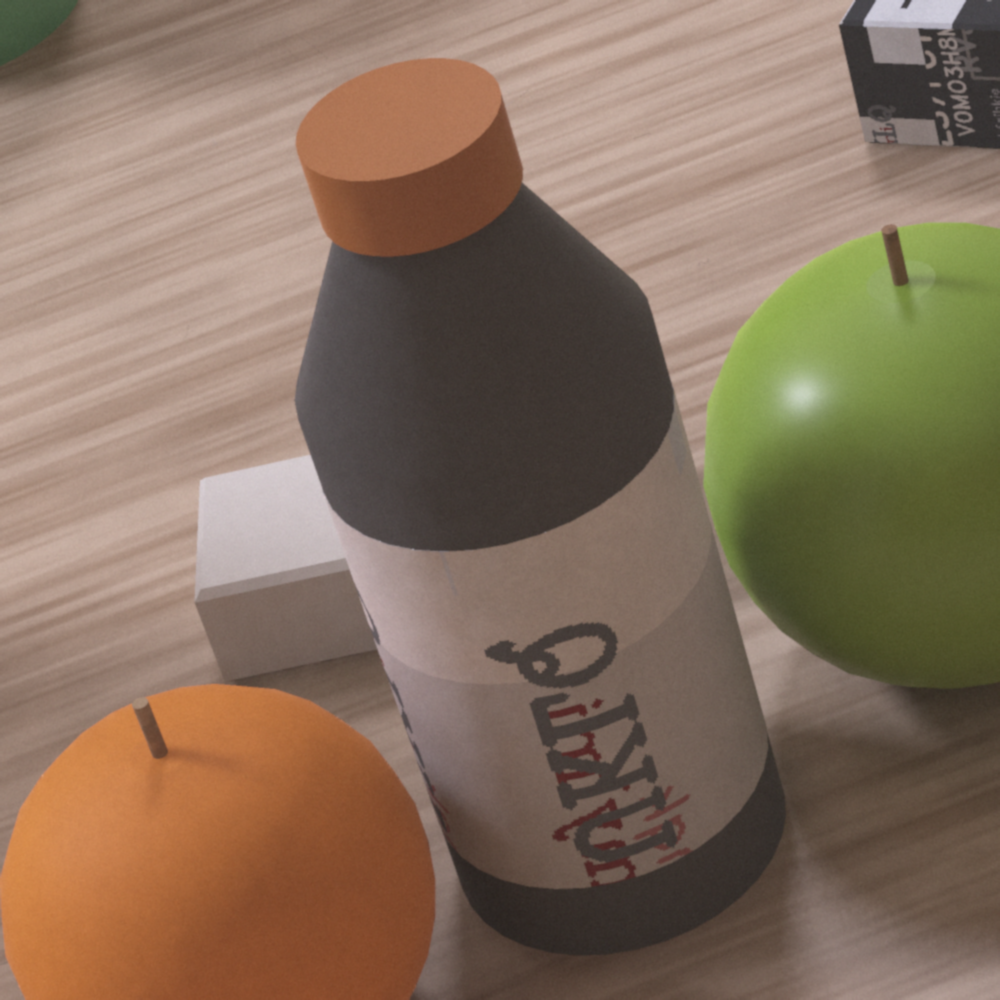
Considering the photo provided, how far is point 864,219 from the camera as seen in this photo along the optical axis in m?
0.76

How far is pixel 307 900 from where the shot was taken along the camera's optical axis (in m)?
0.57

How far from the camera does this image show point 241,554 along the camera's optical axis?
686 mm

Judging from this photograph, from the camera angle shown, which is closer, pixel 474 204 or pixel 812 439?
pixel 474 204

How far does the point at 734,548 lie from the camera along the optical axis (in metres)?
0.63

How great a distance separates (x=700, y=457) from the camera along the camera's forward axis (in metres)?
0.71

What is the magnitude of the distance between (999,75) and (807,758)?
6.70 inches

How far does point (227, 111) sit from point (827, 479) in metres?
0.28

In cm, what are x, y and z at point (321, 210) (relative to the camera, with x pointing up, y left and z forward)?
(4.1, 2.5, 55.6)

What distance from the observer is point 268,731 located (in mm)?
589

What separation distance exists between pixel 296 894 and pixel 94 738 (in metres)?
0.04

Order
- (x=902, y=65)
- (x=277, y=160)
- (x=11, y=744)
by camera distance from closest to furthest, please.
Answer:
(x=11, y=744) < (x=902, y=65) < (x=277, y=160)

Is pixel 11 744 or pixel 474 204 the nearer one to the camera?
pixel 474 204

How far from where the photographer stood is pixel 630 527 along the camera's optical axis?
57.5 centimetres

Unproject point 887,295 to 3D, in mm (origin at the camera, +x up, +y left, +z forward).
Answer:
(32, -60, 615)

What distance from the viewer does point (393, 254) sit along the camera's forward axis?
0.55 metres

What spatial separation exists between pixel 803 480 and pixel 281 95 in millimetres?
268
